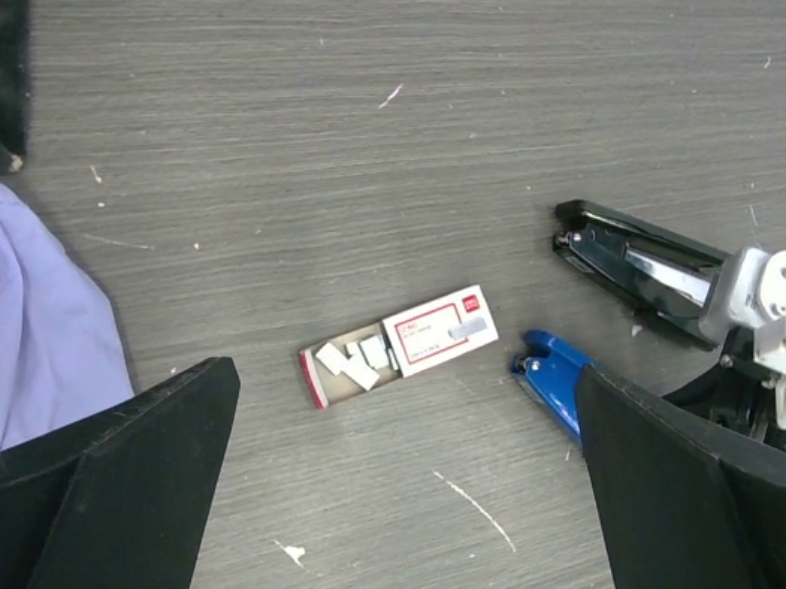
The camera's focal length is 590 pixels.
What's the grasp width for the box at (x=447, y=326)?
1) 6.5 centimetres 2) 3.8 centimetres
2
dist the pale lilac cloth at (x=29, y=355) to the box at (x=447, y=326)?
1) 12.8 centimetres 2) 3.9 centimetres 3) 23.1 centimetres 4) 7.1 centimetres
3
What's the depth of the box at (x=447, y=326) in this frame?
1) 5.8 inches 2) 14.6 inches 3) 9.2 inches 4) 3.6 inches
2
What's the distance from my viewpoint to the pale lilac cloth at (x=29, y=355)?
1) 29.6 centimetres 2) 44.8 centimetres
1
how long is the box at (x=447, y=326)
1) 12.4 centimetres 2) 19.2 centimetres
1
